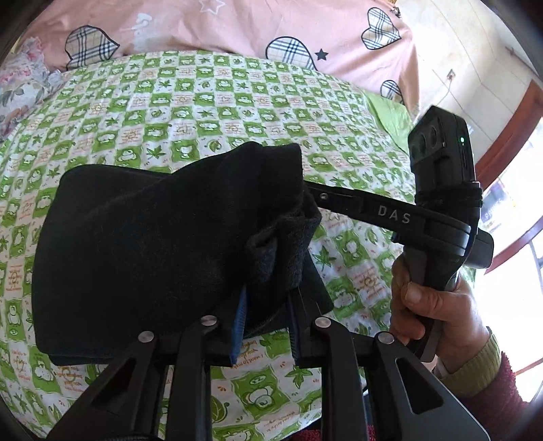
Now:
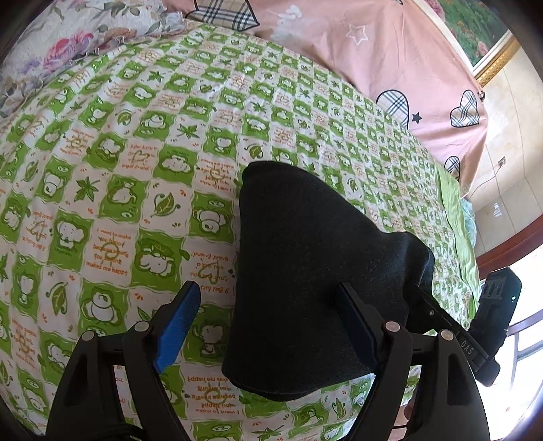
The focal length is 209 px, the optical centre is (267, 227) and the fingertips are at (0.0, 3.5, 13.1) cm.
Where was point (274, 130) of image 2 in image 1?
[122, 134]
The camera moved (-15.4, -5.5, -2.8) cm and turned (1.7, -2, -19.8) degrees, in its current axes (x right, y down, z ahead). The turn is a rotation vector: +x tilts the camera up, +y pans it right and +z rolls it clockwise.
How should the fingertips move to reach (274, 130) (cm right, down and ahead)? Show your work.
Same point in image 1: (122, 134)
Lens distortion: too large to triangulate
Depth ≈ 26.5 cm
Right of the camera ≈ 1.0 cm
Down from the camera ≈ -13.4 cm
From the fingertips = (right, down, depth) - fingertips = (1.0, -13.4, 26.5) - (0.0, 3.5, 13.1) = (1.0, -16.9, 13.4) cm
Between the fingers? no
